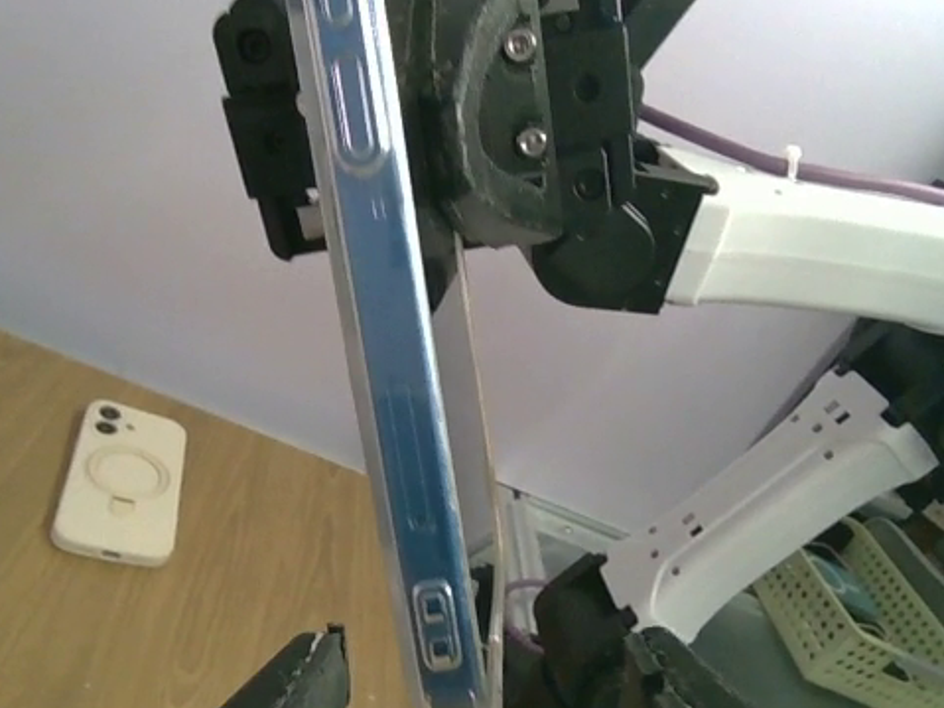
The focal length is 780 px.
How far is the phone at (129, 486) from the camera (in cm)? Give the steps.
Actual size ~ 7.4 cm
Edges: (68, 470), (177, 499)
Apparent size = sqrt((177 - 68)**2 + (499 - 470)**2) = 113 px
Depth = focal length * actual size / apparent size = 780 * 7.4 / 113 = 51.1 cm
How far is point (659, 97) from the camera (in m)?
0.627
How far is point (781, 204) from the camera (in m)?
0.319
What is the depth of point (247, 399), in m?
0.749
